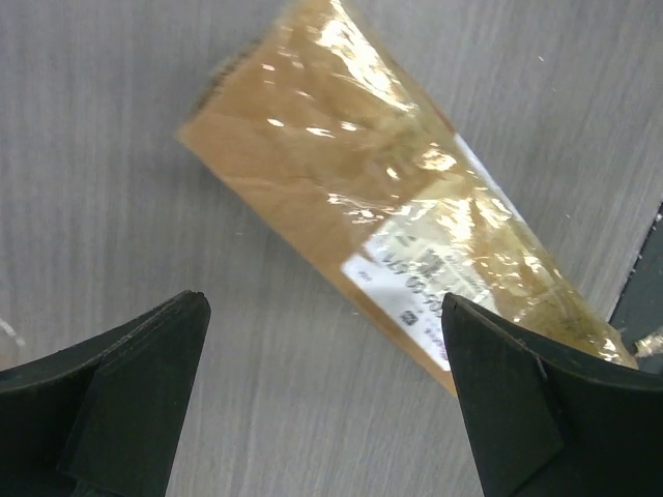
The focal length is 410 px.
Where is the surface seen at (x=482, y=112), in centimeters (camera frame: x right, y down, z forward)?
(8.2, -7.6, 22.3)

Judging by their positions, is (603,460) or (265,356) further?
(265,356)

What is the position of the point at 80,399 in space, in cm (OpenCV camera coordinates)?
(-4.6, 2.7, 7.3)

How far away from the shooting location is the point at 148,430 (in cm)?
10.1

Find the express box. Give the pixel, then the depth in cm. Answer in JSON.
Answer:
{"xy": [384, 207], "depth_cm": 16.6}

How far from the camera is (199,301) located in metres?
0.139

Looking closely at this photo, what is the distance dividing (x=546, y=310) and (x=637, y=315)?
143mm

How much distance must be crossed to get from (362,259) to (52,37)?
18.1 cm

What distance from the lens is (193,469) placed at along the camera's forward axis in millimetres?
279

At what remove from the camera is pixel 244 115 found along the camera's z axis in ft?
0.474

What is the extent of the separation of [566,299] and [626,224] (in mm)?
111

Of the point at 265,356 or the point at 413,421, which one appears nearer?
the point at 265,356

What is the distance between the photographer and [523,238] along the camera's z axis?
177 millimetres

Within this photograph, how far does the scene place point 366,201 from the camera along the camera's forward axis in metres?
0.163

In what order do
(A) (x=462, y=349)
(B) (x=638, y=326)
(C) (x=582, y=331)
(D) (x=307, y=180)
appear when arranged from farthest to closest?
(B) (x=638, y=326) → (C) (x=582, y=331) → (D) (x=307, y=180) → (A) (x=462, y=349)

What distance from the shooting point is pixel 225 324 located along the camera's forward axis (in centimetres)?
24.7

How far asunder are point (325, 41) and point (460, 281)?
0.113m

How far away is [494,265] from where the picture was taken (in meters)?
0.181
